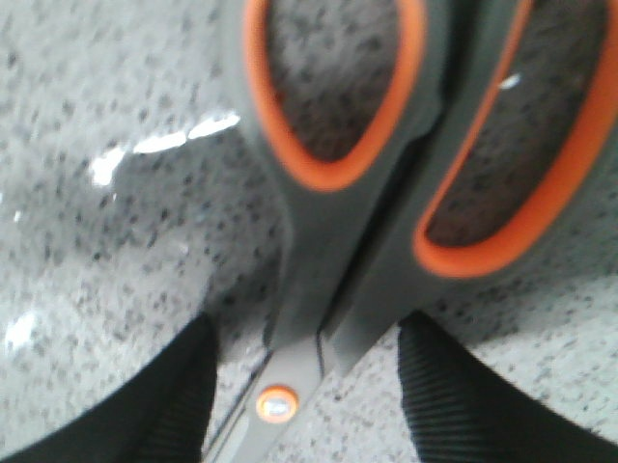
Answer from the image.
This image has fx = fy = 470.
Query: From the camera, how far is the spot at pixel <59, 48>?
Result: Somewhere near 10.0 centimetres.
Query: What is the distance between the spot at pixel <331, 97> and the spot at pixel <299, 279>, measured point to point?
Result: Roughly 4.2 centimetres.
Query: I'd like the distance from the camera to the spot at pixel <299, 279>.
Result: It's about 11.3 centimetres away.
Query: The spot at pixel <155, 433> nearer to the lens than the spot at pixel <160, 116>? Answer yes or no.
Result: yes
